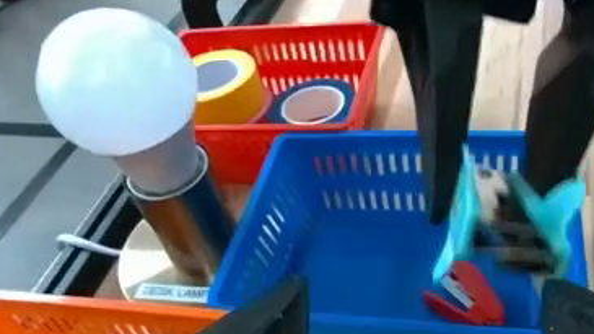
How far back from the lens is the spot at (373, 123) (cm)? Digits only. 38.2
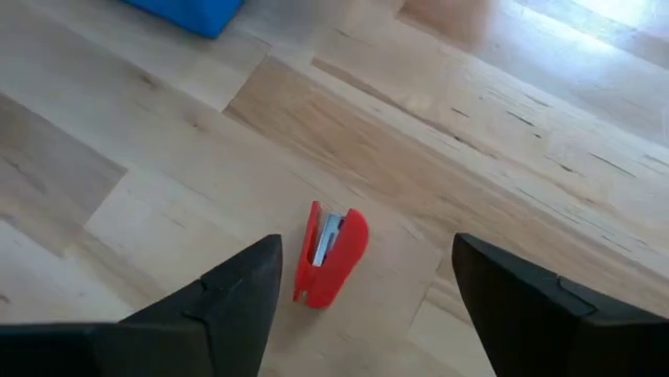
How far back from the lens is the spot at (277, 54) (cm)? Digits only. 16.8
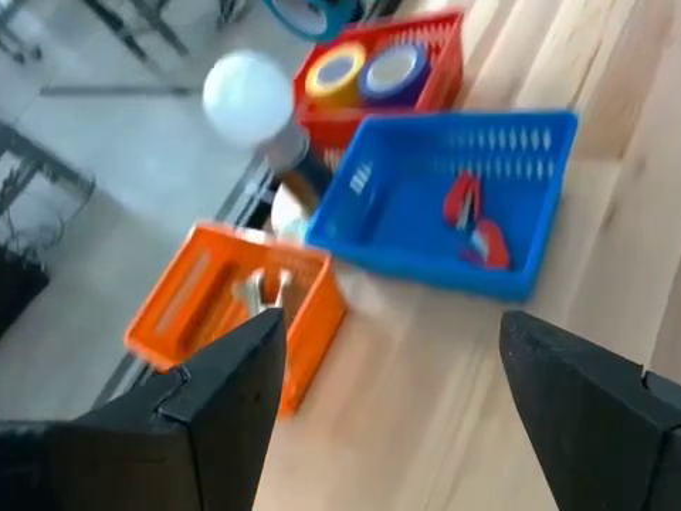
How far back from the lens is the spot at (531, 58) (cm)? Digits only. 37.9
